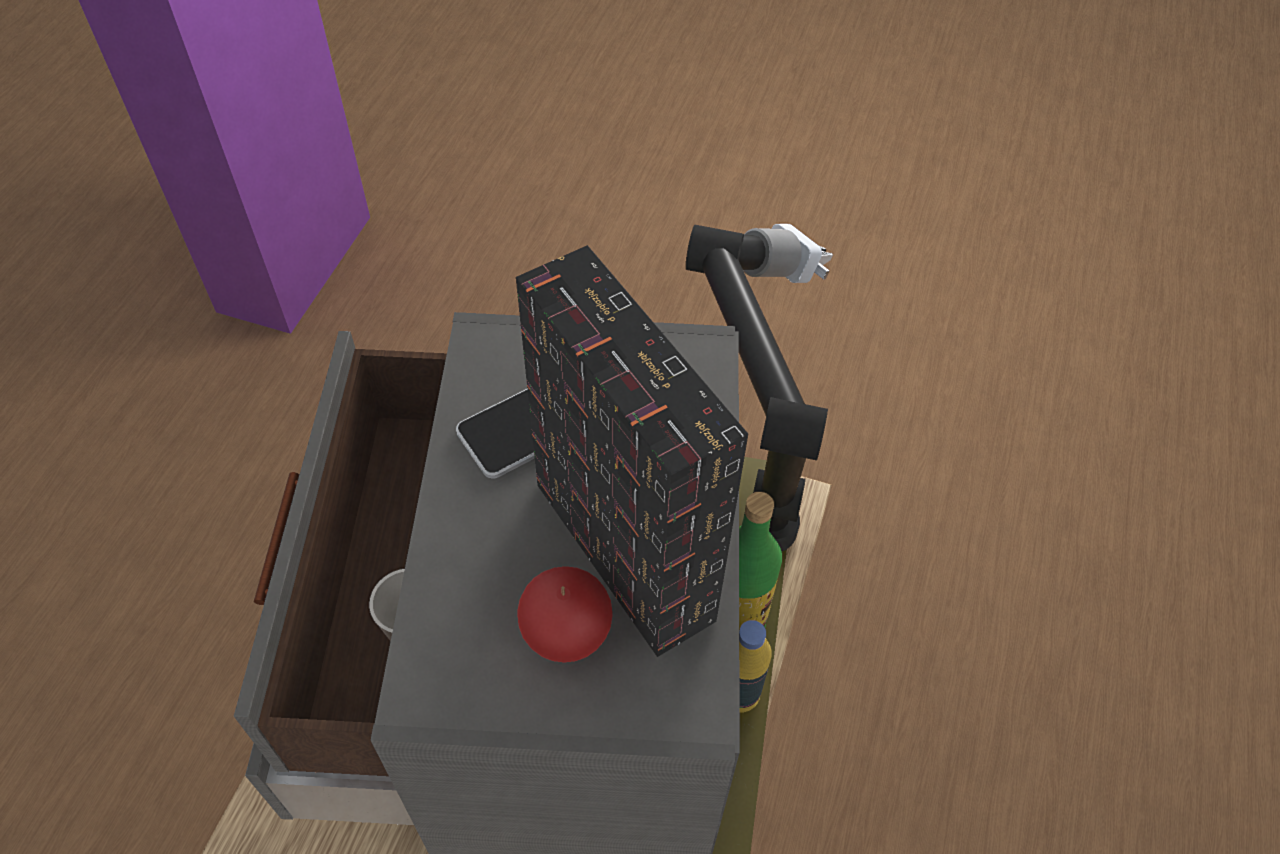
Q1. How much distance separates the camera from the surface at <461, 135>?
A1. Measured from the camera, the surface at <461, 135> is 10.7 ft away.

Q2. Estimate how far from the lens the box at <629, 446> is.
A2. The distance between the lens and the box at <629, 446> is 2.4 ft.

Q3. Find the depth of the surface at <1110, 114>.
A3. The estimated depth of the surface at <1110, 114> from the camera is 11.0 ft.

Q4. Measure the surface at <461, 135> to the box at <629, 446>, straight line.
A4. The distance separating the surface at <461, 135> and the box at <629, 446> is roughly 8.9 ft.

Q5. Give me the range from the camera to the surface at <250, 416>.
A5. The distance between the lens and the surface at <250, 416> is 8.7 ft.

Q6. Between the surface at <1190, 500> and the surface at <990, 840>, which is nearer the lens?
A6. Out of the surface at <990, 840> and the surface at <1190, 500>, closest to the camera is the surface at <990, 840>.

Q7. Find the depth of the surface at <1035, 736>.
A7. The surface at <1035, 736> is at a depth of 7.3 ft.

